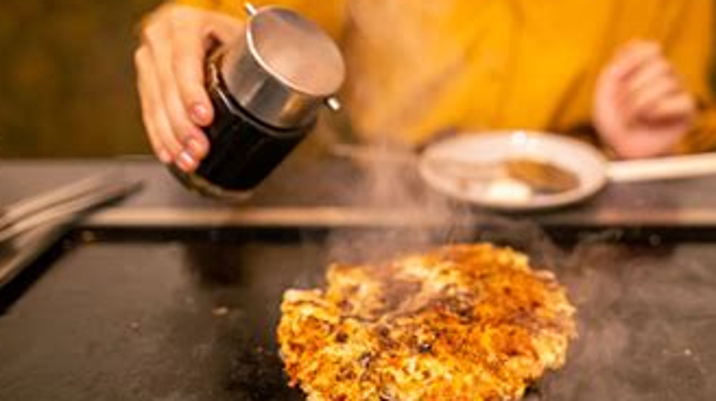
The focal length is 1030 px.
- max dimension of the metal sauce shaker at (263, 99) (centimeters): 13
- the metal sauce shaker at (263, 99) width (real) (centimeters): 8
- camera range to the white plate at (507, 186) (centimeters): 82
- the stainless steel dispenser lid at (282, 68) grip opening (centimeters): 7
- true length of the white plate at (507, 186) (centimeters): 16
